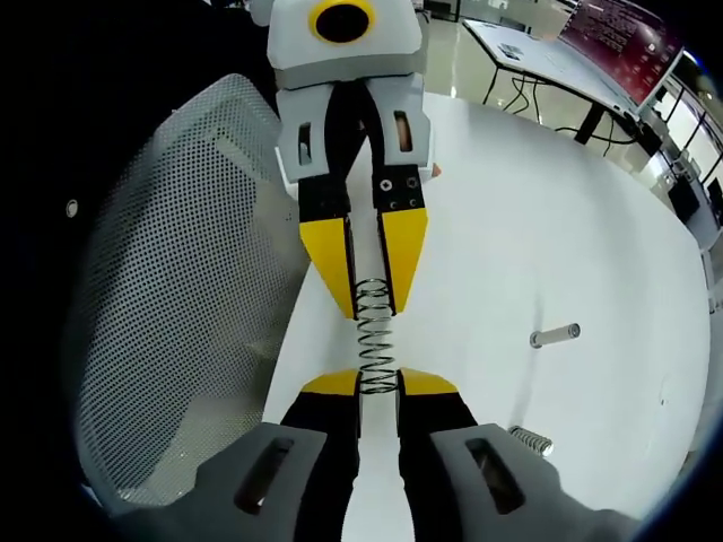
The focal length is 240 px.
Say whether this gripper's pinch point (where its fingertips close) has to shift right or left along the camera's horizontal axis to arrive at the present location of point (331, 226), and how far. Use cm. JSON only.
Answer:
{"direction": "left", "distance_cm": 2.3}

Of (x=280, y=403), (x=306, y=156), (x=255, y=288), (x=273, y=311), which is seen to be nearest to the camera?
(x=306, y=156)

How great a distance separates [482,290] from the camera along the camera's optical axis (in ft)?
0.654

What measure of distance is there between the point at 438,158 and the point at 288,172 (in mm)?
223

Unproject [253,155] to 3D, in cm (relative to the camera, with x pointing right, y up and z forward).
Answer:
(-10.3, 9.8, 17.6)

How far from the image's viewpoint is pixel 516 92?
25.59 inches

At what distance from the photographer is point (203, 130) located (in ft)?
0.418

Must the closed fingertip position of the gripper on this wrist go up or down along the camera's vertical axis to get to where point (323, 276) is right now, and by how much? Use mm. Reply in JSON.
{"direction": "up", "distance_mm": 57}

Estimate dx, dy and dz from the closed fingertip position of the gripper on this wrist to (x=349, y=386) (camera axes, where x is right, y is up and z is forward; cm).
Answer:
(-1.3, 1.0, -3.3)

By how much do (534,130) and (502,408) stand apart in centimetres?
43.5

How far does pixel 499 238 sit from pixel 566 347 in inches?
5.31

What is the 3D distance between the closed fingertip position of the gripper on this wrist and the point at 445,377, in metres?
0.079

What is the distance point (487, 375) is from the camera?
6.64 inches

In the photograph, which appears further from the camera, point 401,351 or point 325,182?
point 401,351

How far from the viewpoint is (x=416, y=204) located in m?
0.107

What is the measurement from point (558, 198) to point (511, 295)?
17.6cm

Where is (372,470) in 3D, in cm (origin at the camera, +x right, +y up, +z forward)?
(0.1, -16.6, 14.2)

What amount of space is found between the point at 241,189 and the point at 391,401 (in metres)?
0.217

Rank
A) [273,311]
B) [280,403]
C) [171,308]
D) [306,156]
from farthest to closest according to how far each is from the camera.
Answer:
[273,311]
[280,403]
[171,308]
[306,156]

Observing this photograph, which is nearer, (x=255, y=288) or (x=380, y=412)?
(x=380, y=412)

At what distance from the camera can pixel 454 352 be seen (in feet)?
0.590

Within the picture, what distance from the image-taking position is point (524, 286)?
0.197m

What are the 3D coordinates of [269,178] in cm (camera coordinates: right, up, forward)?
(-9.6, 8.3, 20.2)

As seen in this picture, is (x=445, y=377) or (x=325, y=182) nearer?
(x=325, y=182)

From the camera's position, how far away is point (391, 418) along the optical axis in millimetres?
161

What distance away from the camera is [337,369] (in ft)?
0.596

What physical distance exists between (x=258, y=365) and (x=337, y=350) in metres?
0.099
